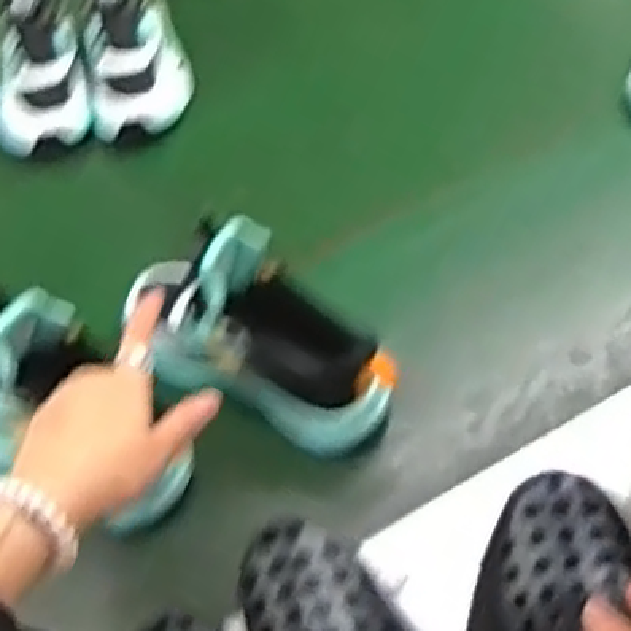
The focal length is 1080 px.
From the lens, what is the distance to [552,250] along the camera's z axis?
857 millimetres

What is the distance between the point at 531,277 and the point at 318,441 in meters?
0.229

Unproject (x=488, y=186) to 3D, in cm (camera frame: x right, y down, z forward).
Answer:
(14.6, -11.0, 91.3)

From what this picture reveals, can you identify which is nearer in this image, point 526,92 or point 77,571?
point 77,571

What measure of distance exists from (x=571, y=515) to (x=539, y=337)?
0.282 metres

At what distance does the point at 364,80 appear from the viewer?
39.87 inches

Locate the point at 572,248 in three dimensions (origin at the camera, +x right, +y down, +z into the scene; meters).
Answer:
(0.201, -0.053, 0.853)

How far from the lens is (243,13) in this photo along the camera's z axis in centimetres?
107.0

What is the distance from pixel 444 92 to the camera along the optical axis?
3.265 ft

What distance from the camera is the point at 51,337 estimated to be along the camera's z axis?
70.4cm

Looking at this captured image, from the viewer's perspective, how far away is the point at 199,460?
2.464ft

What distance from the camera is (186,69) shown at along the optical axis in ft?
3.225

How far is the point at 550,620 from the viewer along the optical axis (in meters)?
0.514

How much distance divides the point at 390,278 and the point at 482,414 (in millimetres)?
149

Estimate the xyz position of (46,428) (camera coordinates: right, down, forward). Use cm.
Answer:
(-14.4, 6.0, 58.1)

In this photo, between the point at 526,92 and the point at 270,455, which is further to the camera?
the point at 526,92

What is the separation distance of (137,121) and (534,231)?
0.352m

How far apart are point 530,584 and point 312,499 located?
241 mm

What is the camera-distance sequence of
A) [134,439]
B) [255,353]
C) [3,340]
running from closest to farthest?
1. [134,439]
2. [3,340]
3. [255,353]

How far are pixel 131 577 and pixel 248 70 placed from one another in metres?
0.499

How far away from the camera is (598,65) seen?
1.002 meters

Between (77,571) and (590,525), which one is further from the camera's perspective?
(77,571)

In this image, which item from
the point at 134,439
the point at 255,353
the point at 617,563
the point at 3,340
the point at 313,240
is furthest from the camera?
the point at 313,240
